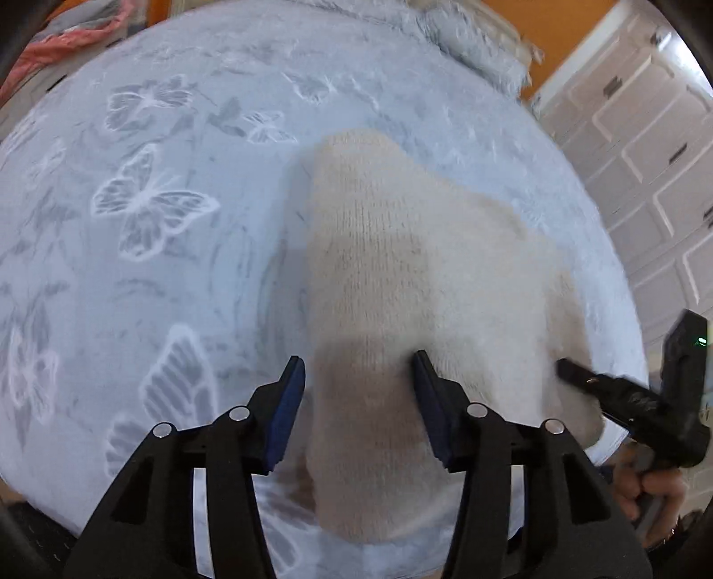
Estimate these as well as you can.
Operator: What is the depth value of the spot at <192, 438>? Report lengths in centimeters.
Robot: about 6.5 cm
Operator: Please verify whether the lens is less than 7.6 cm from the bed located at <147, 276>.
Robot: no
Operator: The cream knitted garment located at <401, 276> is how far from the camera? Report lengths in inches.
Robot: about 5.3 in
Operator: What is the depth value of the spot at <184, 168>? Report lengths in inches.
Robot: about 6.9 in
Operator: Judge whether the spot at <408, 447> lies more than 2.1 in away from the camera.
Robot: yes
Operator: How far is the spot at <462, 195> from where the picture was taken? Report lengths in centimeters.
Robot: about 20.4 cm
